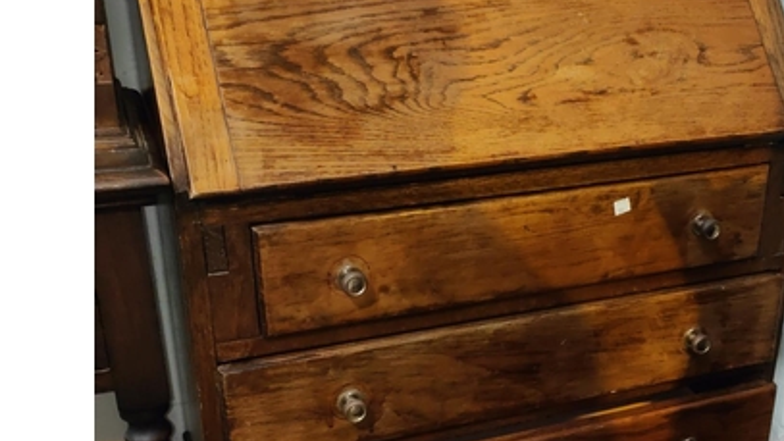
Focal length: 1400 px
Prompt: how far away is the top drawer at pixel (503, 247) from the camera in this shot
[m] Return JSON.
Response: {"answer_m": 1.6}

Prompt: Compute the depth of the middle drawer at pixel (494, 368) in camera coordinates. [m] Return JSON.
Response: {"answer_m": 1.7}

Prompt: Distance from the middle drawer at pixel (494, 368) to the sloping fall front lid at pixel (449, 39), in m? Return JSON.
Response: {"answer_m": 0.4}

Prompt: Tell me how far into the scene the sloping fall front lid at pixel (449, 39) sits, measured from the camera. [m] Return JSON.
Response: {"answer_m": 1.6}

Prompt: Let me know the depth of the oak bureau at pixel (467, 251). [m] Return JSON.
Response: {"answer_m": 1.6}

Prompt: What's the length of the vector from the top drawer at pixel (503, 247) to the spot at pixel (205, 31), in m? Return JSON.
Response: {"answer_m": 0.4}

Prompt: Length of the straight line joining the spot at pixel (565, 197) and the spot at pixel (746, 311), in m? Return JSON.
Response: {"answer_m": 0.3}

